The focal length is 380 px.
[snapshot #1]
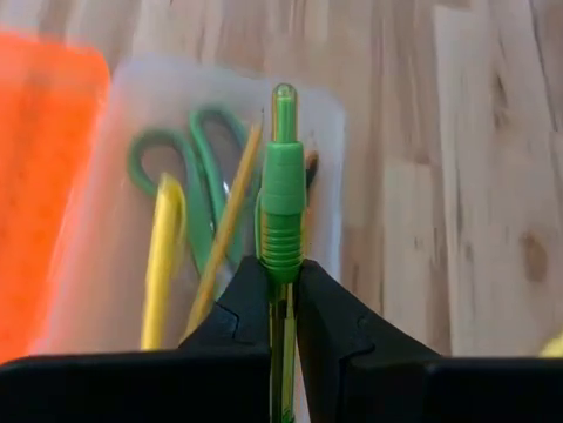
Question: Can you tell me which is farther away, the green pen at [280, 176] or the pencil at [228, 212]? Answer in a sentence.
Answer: Comparing how far the green pen at [280, 176] and the pencil at [228, 212] are from the camera, the farther is the pencil.

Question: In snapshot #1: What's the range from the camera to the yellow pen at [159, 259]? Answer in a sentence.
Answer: By my estimate, the yellow pen at [159, 259] is 19.7 cm from the camera.

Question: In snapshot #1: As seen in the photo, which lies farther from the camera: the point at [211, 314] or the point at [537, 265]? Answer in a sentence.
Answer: When the point at [211, 314] and the point at [537, 265] are compared by camera distance, the farther is the point at [537, 265].

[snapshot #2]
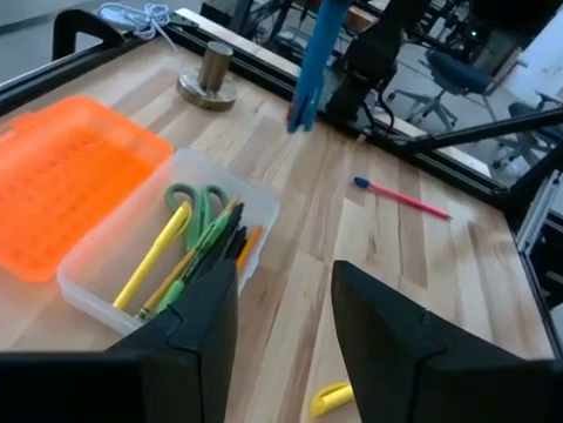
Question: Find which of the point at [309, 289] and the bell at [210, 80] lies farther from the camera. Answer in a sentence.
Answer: Checking the point at [309, 289] against the bell at [210, 80], the farther from the camera turns out to be the bell at [210, 80].

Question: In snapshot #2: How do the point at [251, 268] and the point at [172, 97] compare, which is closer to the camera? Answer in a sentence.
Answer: Between the point at [251, 268] and the point at [172, 97], the one that comes first in depth is the point at [251, 268].

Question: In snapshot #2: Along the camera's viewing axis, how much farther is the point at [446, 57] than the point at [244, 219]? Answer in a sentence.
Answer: Subtracting the depth of the point at [244, 219] from that of the point at [446, 57] gives 287.1 cm.

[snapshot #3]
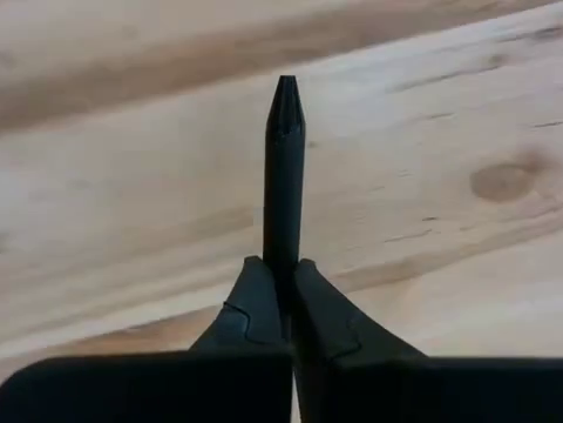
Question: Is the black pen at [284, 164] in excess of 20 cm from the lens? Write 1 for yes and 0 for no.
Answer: 0

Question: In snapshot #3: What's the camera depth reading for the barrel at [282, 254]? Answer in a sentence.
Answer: The barrel at [282, 254] sits 10.0 cm from the camera.

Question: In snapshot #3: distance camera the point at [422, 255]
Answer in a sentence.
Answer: The z-distance from the camera to the point at [422, 255] is 17.3 cm.

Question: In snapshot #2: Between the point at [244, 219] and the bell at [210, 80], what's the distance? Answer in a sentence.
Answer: The point at [244, 219] and the bell at [210, 80] are 26.7 cm apart.

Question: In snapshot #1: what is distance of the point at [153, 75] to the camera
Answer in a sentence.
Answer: The depth of the point at [153, 75] is 24.8 cm.

